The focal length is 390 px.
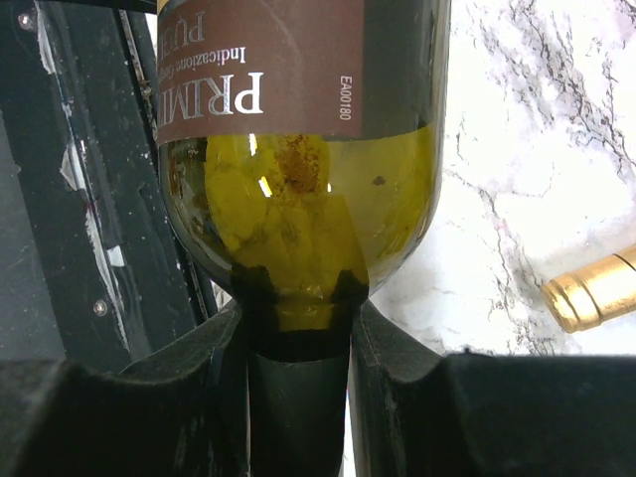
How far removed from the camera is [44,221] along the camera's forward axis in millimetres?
316

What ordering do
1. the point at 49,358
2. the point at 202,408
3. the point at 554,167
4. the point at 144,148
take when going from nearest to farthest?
1. the point at 202,408
2. the point at 554,167
3. the point at 144,148
4. the point at 49,358

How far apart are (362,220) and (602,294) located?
0.17 m

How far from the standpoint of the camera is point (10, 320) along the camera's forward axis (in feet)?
1.07

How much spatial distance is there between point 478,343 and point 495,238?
0.07 meters

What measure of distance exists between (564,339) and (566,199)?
0.277 ft

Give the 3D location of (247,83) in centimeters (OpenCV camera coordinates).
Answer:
(-1.4, -2.9, 7.2)

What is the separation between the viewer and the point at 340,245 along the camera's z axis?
0.279ft

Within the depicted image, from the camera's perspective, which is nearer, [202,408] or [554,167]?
[202,408]

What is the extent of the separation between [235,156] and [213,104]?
11 mm

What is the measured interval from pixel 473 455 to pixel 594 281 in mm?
196

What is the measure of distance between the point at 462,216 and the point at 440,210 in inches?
0.54

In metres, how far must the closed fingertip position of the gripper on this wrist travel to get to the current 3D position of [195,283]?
0.17

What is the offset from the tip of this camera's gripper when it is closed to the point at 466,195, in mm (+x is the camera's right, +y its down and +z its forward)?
(97, -48, 94)

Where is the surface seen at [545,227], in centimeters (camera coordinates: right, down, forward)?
(13.5, -0.9, 23.3)

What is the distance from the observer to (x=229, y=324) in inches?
4.00

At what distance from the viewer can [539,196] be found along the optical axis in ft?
0.77

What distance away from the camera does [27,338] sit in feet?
1.06

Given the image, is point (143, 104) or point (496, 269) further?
point (143, 104)

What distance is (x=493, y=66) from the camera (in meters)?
0.24

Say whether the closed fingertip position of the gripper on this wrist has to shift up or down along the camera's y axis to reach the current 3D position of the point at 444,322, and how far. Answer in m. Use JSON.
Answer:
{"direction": "down", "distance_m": 0.032}

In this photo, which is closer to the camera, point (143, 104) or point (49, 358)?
point (143, 104)

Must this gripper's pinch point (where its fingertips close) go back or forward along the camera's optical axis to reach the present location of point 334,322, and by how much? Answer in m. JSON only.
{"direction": "back", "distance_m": 0.041}

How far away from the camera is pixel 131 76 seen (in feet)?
0.97

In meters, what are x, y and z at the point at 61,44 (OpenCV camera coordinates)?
(-0.208, -0.157, 0.307)

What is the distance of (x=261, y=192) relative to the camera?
7.7cm

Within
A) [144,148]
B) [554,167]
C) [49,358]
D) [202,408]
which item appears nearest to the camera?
[202,408]
